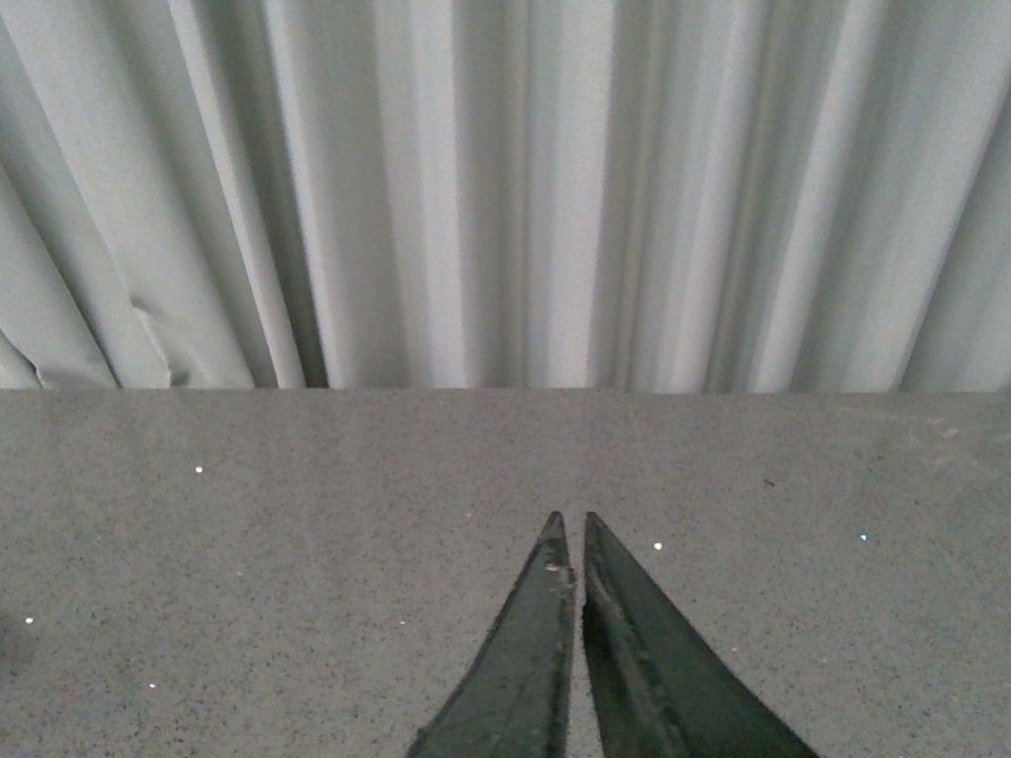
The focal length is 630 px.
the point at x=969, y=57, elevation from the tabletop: 12.8 inches.
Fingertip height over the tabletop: 11.2 inches.
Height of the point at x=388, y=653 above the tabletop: 0.0 inches.
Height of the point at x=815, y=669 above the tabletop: 0.0 inches.
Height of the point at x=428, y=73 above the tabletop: 12.4 inches.
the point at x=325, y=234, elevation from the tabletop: 6.8 inches.
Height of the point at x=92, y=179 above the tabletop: 9.2 inches.
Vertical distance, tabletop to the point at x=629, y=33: 13.5 inches.
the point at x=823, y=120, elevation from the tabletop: 10.9 inches.
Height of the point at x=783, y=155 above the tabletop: 9.5 inches.
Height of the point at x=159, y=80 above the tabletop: 12.2 inches.
